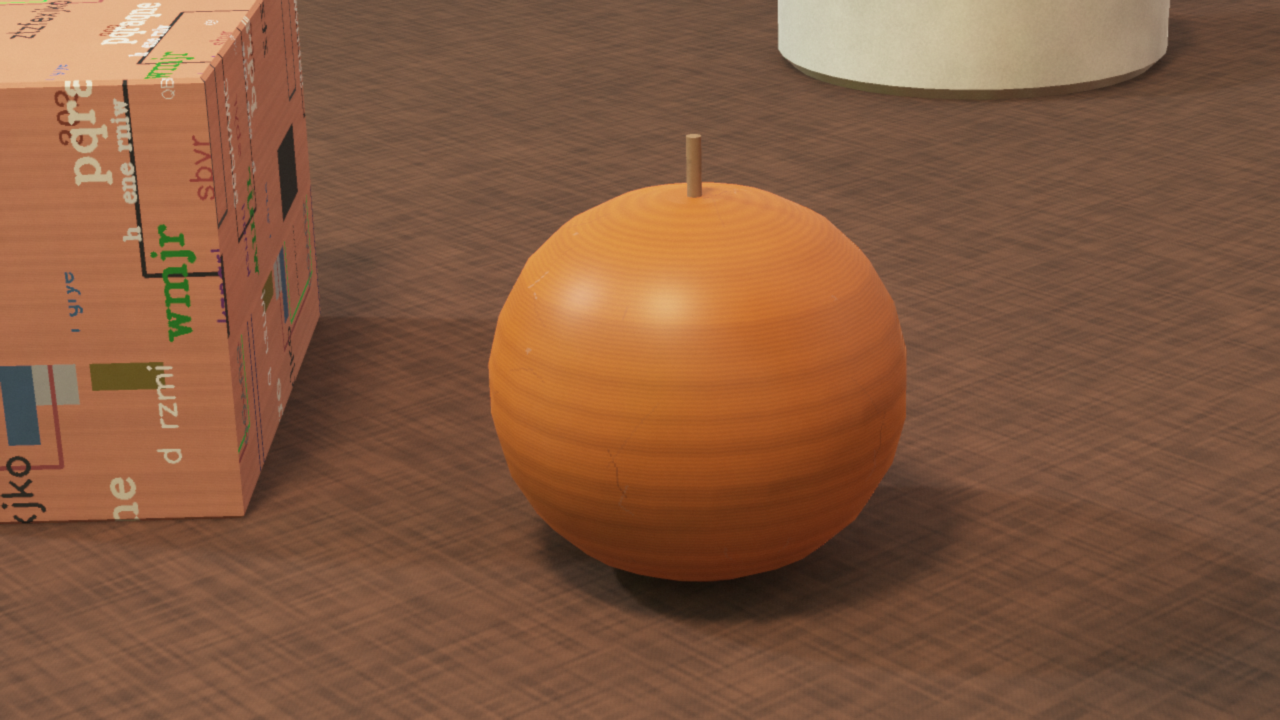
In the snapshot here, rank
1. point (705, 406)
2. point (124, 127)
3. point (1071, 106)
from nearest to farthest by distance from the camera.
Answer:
point (705, 406), point (124, 127), point (1071, 106)

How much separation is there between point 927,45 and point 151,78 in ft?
1.137

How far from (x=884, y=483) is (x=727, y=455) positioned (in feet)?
0.259

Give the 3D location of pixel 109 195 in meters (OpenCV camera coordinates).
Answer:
(-0.092, -0.029, 0.412)

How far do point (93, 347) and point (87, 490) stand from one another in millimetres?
28

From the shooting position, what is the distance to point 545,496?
38.7 centimetres

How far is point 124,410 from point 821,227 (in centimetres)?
13.1

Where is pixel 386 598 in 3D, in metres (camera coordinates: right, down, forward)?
(-0.043, 0.040, 0.401)

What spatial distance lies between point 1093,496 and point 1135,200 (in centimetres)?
19.2

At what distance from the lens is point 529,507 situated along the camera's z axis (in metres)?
0.435

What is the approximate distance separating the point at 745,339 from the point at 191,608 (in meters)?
0.107

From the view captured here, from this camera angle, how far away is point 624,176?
642mm

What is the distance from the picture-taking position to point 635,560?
1.267 feet

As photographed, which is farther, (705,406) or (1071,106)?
(1071,106)

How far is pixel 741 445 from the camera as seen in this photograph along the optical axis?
1.211ft

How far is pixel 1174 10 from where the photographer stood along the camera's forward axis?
821 mm

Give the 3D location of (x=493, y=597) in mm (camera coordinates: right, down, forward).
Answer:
(-25, 40, 400)

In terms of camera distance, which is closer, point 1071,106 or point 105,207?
point 105,207

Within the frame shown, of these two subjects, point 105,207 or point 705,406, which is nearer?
point 705,406

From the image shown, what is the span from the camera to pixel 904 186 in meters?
0.626

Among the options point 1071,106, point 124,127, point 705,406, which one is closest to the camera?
point 705,406

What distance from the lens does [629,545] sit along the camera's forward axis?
382 mm

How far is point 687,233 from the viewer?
0.378 meters
